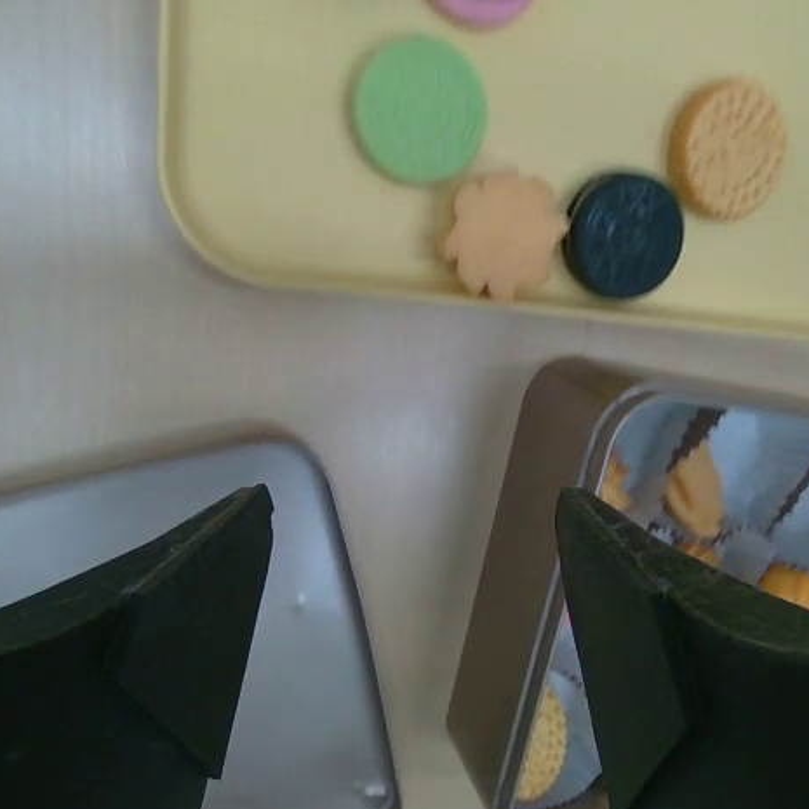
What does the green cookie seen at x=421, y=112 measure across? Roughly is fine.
43 mm

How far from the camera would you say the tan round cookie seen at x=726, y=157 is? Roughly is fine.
247 mm

